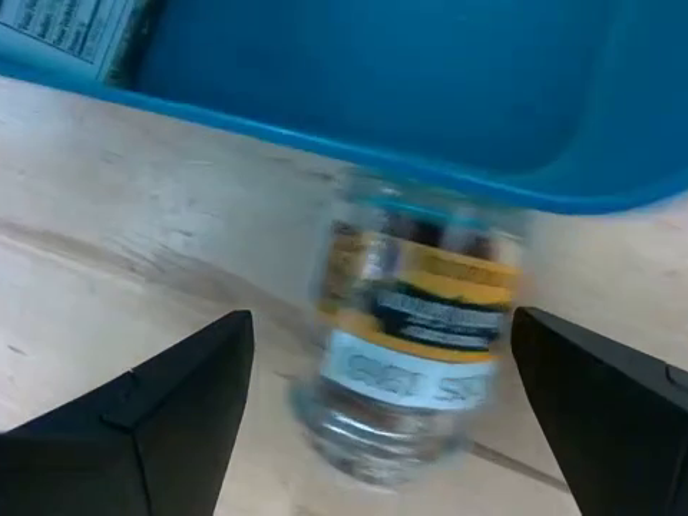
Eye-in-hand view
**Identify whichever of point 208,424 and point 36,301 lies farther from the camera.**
point 36,301

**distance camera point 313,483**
12.8 centimeters

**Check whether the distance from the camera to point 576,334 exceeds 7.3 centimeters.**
yes

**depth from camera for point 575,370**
8.8 centimeters

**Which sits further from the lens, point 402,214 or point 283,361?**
point 283,361

